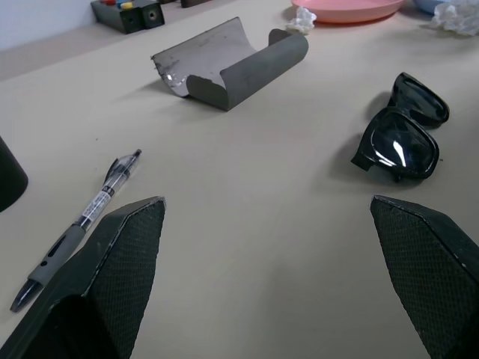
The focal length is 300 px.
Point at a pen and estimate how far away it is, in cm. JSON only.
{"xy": [122, 167], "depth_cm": 22.2}
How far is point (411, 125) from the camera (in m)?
0.20
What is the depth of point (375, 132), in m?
0.20
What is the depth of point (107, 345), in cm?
6.1
